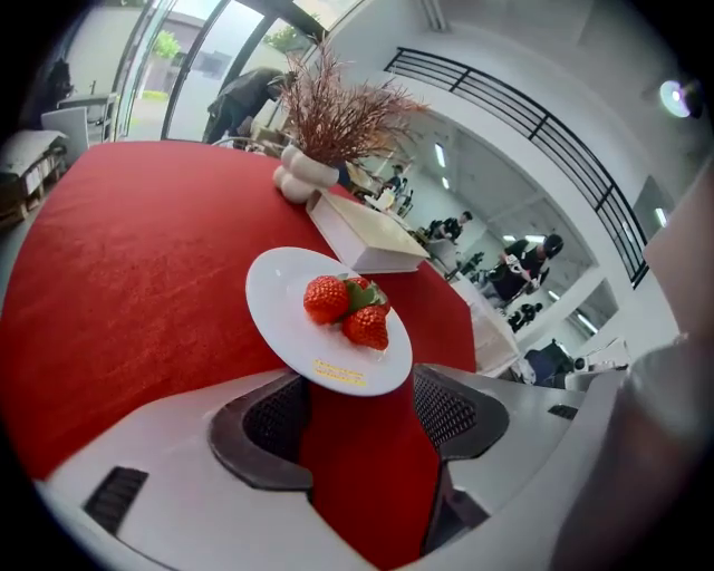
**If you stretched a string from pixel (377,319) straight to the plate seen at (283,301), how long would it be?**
roughly 7.6 centimeters

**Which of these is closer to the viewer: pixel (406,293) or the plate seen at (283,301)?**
the plate seen at (283,301)

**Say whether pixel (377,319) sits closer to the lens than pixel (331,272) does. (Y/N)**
Y

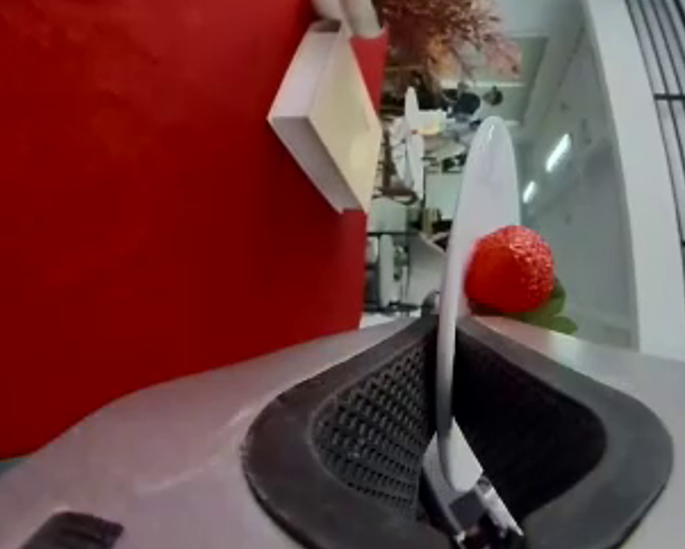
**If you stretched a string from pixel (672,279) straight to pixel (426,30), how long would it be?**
roughly 316.9 centimeters

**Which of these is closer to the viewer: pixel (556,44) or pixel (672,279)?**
pixel (672,279)

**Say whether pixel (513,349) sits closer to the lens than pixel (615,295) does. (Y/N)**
Y

